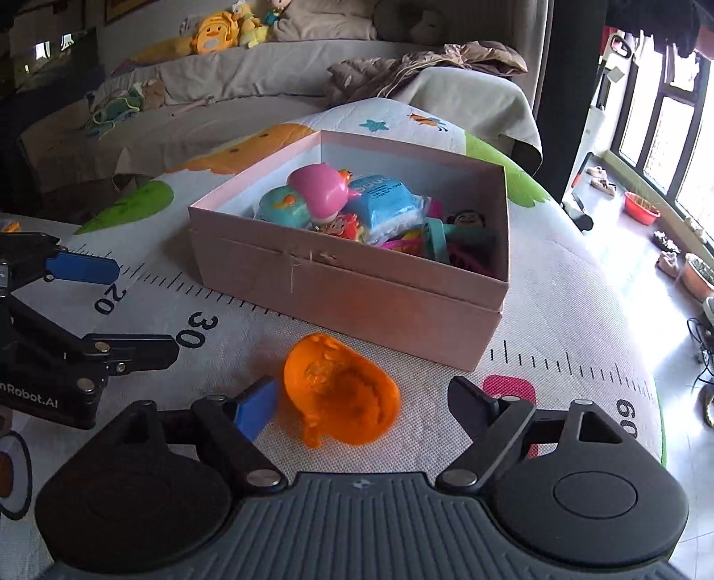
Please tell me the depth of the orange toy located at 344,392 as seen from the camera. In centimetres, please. The depth of the orange toy located at 344,392 is 15.0 centimetres.
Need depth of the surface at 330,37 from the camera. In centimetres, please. Seen from the camera, the surface at 330,37 lies at a depth of 106.9 centimetres.
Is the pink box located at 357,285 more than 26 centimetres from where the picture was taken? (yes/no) No.
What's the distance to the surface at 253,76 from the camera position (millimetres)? The depth of the surface at 253,76 is 1226 millimetres.
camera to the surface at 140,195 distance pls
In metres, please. The range from the camera to the surface at 140,195 is 0.342 metres.
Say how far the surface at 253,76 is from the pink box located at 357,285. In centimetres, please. Straight-line distance, the surface at 253,76 to the pink box located at 357,285: 155.3 centimetres.
